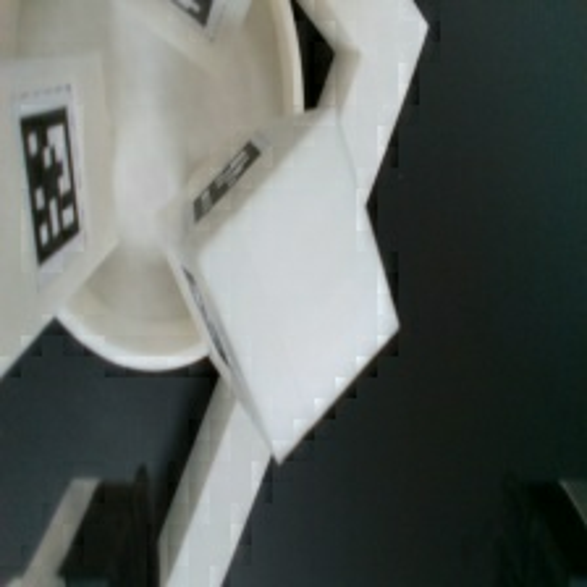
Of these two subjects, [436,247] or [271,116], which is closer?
[271,116]

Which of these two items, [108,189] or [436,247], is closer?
[108,189]

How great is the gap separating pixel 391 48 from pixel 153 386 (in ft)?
0.416

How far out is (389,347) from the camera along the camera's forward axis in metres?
0.212

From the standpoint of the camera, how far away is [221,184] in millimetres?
116

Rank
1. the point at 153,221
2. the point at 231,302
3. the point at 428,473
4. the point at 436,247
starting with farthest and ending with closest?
the point at 428,473
the point at 436,247
the point at 153,221
the point at 231,302

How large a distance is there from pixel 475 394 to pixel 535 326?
0.135 feet

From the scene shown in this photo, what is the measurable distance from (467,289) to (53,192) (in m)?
0.190

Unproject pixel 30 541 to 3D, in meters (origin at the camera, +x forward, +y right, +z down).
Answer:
(0.180, -0.116, 0.062)

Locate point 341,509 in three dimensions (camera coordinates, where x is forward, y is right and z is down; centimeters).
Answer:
(22.1, 2.4, 6.6)

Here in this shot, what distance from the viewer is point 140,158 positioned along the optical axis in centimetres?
15.8

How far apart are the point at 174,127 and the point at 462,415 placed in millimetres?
174

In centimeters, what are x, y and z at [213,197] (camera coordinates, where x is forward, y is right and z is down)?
(11.1, -2.3, -1.4)

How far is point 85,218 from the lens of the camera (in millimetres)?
120

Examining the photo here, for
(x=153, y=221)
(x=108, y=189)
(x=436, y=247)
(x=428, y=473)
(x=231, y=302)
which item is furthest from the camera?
(x=428, y=473)

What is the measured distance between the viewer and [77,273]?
0.379 ft

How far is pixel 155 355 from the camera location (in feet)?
0.495

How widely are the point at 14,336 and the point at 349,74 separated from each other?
11.6 centimetres

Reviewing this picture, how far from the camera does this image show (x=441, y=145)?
20.0 centimetres

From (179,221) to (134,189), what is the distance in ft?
0.157

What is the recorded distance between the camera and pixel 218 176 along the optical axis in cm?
12.5

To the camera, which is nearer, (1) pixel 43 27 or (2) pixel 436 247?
(1) pixel 43 27

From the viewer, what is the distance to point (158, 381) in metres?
0.183
